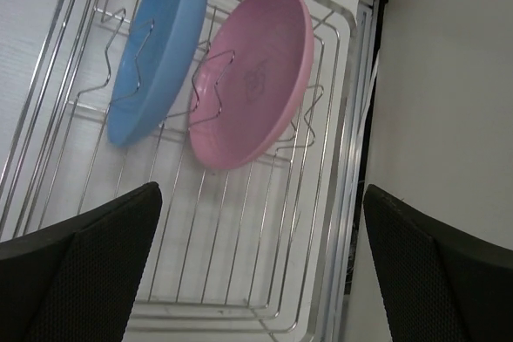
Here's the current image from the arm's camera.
Q1. Which side border of the image, left or right, has less space between it and the blue plate at (173, 3)?
A1. left

Q2. If this image were displayed mirrored, would the part of the blue plate at (173, 3) show up on the right or left half?
A2. right

